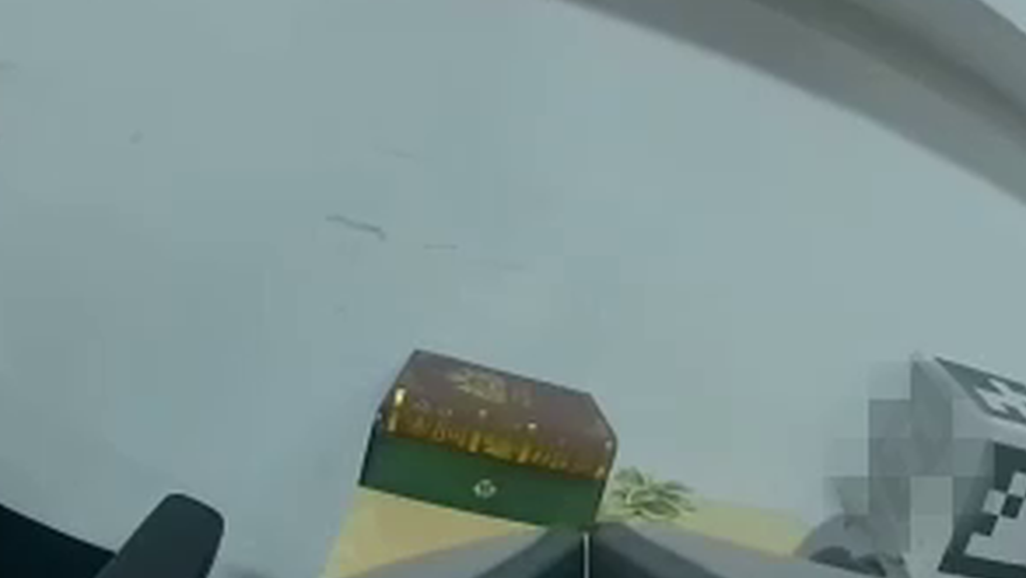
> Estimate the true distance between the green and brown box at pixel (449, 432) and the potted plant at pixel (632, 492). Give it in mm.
193 mm.
